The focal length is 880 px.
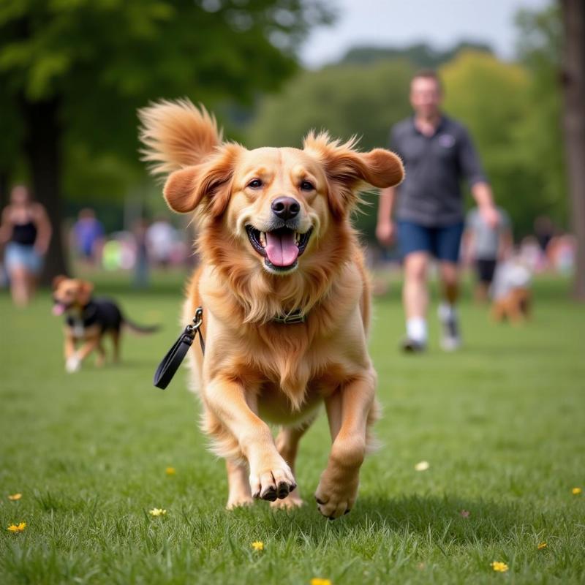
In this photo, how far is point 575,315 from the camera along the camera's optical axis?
1786cm

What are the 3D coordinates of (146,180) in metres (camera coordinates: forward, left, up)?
(41.78, 6.91, 5.28)

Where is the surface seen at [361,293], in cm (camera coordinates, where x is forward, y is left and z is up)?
(417, -33, -1)

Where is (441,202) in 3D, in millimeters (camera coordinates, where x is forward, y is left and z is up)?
(9562, -1613, 971)

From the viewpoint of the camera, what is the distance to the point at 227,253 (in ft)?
13.2

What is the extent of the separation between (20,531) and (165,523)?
1.79 ft

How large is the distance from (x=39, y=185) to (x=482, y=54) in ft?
154

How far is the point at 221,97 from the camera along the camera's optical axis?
22781mm

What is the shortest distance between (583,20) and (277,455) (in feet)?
64.6

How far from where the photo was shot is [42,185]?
22969mm

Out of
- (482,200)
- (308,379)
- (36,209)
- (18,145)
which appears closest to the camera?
(308,379)

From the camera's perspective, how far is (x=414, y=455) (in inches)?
215

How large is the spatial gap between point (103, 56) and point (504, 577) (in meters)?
20.7

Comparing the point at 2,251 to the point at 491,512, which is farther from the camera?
the point at 2,251

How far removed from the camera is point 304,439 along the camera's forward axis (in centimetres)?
611

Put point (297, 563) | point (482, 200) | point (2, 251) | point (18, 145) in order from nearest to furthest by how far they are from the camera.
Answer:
point (297, 563) < point (482, 200) < point (18, 145) < point (2, 251)

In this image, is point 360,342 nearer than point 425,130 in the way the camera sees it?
Yes

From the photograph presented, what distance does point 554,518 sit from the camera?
3.64m

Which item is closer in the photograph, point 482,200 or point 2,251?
point 482,200

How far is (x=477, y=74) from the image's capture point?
5925 centimetres

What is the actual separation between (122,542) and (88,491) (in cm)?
112

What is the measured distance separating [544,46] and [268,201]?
153 feet

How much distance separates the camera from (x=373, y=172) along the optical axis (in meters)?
4.08
